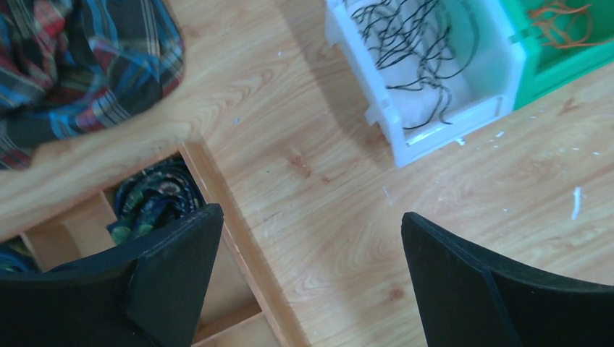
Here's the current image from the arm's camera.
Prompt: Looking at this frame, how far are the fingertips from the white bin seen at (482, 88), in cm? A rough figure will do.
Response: 25 centimetres

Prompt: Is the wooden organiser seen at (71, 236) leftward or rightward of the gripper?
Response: left

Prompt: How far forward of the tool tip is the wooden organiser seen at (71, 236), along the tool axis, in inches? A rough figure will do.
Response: 3 inches

